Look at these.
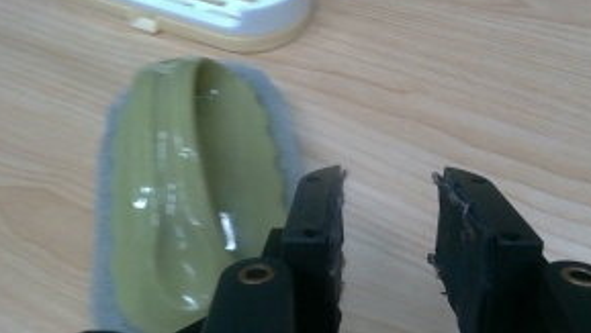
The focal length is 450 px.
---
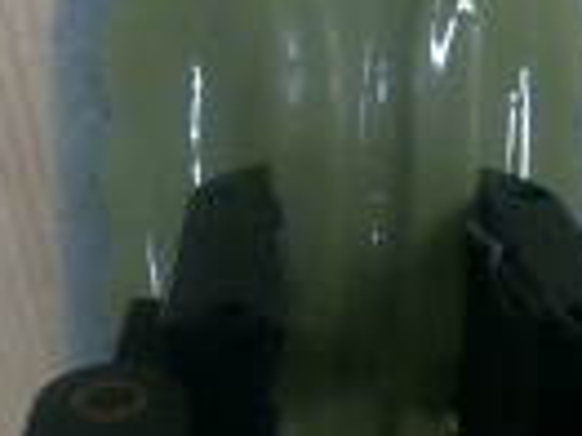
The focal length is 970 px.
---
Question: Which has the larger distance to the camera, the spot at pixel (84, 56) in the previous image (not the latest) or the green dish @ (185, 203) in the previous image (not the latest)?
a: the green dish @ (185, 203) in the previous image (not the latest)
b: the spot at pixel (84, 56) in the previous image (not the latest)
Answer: b

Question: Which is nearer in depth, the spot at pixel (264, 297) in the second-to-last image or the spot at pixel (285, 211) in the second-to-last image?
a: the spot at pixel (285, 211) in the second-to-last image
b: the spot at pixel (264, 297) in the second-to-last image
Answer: b

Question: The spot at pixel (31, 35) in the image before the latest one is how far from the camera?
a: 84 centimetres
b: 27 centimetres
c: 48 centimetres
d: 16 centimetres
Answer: b

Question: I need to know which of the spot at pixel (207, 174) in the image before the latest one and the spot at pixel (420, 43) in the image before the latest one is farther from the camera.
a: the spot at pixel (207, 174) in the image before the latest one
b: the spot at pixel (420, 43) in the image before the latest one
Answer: b

